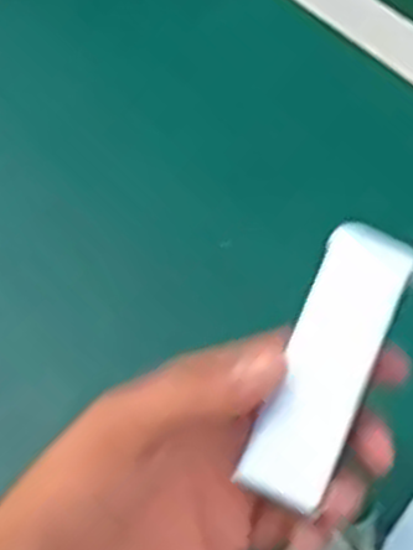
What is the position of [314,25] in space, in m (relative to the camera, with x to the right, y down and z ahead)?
(0.076, -0.174, 0.672)

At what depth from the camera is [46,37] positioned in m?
0.69

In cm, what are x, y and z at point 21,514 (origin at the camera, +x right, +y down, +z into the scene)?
(-6.8, 8.7, 37.2)

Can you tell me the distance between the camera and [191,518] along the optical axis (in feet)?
1.27

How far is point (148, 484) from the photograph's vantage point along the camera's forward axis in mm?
376

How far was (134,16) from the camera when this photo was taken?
27.32 inches

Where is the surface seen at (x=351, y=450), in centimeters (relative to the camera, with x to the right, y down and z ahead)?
(5.2, 6.2, 36.7)

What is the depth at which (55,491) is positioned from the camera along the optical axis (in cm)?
36.8

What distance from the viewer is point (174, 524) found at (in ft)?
1.26

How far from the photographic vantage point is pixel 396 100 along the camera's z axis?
2.096 ft

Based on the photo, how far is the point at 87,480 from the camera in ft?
1.21

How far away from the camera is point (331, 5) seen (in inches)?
26.53
